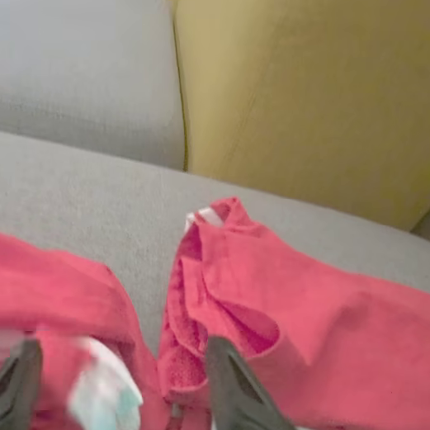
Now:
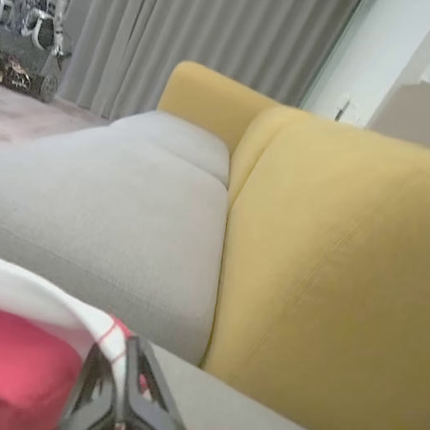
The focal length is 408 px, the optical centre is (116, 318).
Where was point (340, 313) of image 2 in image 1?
[327, 48]
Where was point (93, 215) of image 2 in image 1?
[9, 40]
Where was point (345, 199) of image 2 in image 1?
out of view
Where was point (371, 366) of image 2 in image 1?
[374, 108]
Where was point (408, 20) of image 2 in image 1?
out of view
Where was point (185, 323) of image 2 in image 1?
[151, 135]
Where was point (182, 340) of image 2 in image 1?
[155, 157]
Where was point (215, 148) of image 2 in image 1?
out of view
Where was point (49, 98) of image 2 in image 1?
out of view
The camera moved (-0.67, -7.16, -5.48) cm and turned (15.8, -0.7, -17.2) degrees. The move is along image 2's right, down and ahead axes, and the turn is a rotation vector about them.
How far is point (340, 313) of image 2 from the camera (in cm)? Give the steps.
Same point in image 1: (327, 48)
Lens distortion: too large to triangulate
Estimated depth ~ 49.5 cm
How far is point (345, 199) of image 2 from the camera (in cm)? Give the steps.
Same point in image 1: out of view, so can't triangulate
Estimated depth ~ 49.8 cm
